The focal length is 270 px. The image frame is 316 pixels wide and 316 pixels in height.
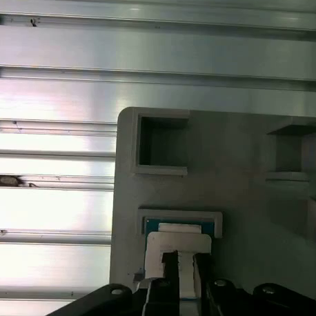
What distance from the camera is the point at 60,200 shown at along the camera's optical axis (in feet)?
0.659

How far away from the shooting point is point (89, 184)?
0.202 meters

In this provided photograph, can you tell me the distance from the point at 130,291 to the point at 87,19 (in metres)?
0.190

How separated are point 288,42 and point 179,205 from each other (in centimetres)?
15.0

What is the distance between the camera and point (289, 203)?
0.193 m

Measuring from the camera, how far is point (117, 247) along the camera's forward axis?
0.629ft

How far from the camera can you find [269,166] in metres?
0.194

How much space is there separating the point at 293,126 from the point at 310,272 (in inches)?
4.29

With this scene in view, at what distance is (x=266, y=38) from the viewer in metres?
0.204

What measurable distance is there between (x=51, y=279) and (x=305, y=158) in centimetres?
20.1

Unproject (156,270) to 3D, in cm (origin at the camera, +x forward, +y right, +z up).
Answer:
(17.5, -0.1, -7.3)

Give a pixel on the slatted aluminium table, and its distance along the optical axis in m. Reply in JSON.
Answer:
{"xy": [46, 218], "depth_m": 0.201}

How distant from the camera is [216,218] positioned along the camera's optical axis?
0.595 feet

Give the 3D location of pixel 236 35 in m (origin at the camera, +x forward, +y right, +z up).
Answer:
(0.206, 0.060, 0.094)

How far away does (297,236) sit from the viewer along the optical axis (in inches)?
7.57
